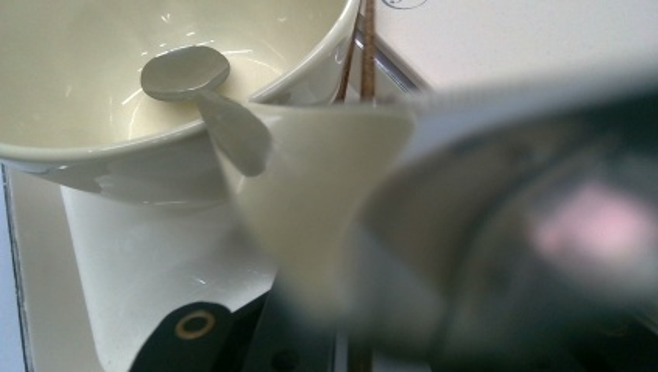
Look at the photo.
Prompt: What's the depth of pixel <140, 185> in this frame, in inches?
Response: 3

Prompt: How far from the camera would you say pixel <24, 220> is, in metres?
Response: 0.12

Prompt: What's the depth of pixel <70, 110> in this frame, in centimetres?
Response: 12

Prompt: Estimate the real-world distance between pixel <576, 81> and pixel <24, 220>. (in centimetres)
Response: 24

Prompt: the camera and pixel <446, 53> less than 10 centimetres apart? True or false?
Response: false

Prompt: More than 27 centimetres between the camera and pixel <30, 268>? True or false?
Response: false

